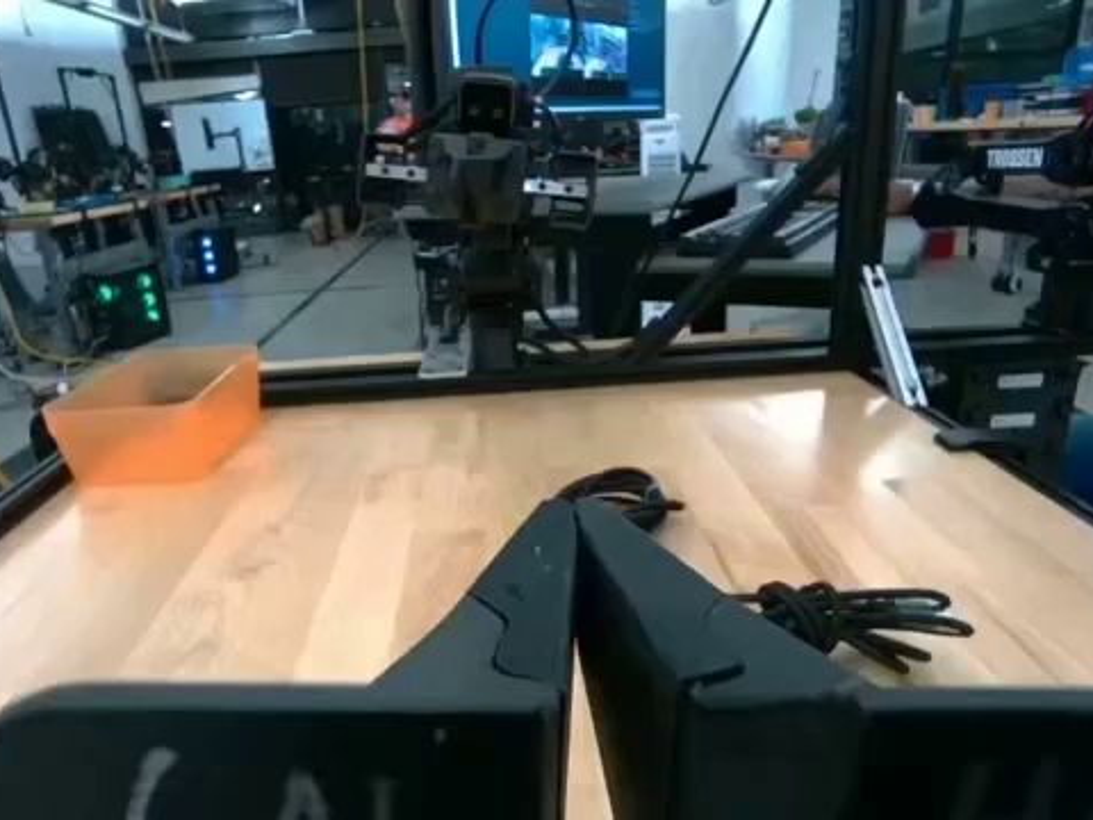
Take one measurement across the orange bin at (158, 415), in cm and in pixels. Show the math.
Actual size ≈ 18.2 cm
Opposite edges: (44, 420), (260, 412)
Size in pixels = √((260 - 44)² + (420 - 412)²) = 216 px
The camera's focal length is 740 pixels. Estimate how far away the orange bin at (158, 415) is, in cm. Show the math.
Distance from the camera = focal length · actual size / size in pixels = 740 · 18.2 / 216 = 62.4 cm
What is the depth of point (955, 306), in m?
4.391
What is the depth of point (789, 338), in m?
0.815
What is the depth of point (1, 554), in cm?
49.8
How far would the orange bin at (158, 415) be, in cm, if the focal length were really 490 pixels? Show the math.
Distance from the camera = focal length · actual size / size in pixels = 490 · 18.2 / 216 = 41.3 cm
